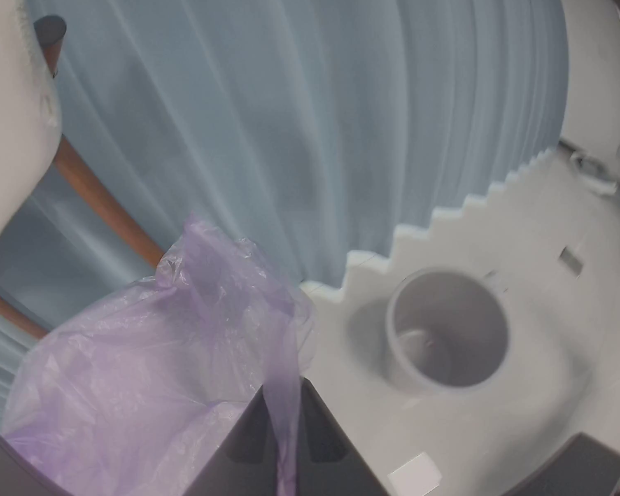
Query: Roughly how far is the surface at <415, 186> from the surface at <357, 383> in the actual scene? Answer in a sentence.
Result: Measured point to point, the surface at <415, 186> and the surface at <357, 383> are 567 millimetres apart.
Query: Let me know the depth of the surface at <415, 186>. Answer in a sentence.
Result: The distance from the camera to the surface at <415, 186> is 607 millimetres.
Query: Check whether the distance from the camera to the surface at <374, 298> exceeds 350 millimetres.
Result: Yes.
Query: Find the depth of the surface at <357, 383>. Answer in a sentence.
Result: The picture puts the surface at <357, 383> at a depth of 464 millimetres.
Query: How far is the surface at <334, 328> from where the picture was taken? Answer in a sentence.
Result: The surface at <334, 328> lies at roughly 577 millimetres from the camera.
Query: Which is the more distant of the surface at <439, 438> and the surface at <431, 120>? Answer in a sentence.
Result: Of the two, the surface at <439, 438> and the surface at <431, 120>, the farther is the surface at <431, 120>.
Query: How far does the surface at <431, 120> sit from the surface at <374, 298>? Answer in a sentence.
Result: The straight-line distance between the surface at <374, 298> and the surface at <431, 120> is 506 millimetres.
